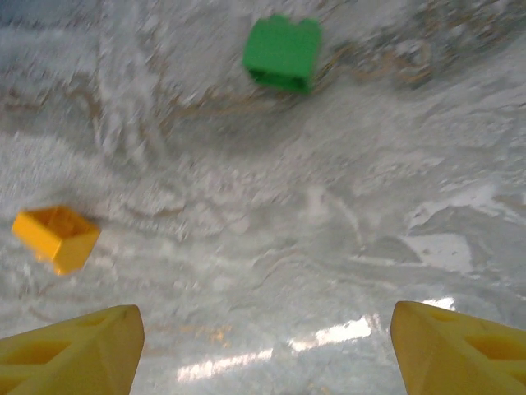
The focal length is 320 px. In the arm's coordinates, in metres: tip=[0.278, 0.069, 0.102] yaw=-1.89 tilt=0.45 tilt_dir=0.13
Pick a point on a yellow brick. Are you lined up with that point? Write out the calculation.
Yellow brick: at (62, 238)
Spot straight below the gripper: (299, 254)
Offset right in the image ≈ -0.126 m
Offset up in the image ≈ 0.012 m
Image right, in the arm's axes = (cos(yaw), sin(yaw)) = (cos(-1.89), sin(-1.89)) = (-0.314, -0.949)
Image up, in the arm's axes = (-sin(yaw), cos(yaw)) = (0.949, -0.314)
Move = offset right * image right + offset up * image up = -0.126 * (-0.314, -0.949) + 0.012 * (0.949, -0.314) = (0.051, 0.116) m
Target = tip + move = (0.278, 0.069) + (0.051, 0.116) = (0.329, 0.185) m
Length of the move = sqrt(0.051^2 + 0.116^2) = 0.127 m
Lined up (within 0.02 m)? 0.127 >= 0.02, so no
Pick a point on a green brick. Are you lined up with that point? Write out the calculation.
Green brick: at (282, 48)
Spot straight below the gripper: (299, 254)
Offset right in the image ≈ -0.002 m
Offset up in the image ≈ 0.099 m
Image right, in the arm's axes = (cos(yaw), sin(yaw)) = (cos(-1.89), sin(-1.89)) = (-0.314, -0.949)
Image up, in the arm's axes = (-sin(yaw), cos(yaw)) = (0.949, -0.314)
Move = offset right * image right + offset up * image up = -0.002 * (-0.314, -0.949) + 0.099 * (0.949, -0.314) = (0.095, -0.029) m
Target = tip + move = (0.278, 0.069) + (0.095, -0.029) = (0.373, 0.040) m
Length of the move = sqrt(0.095^2 + (-0.029)^2) = 0.099 m
Lined up (within 0.02 m)? 0.099 >= 0.02, so no
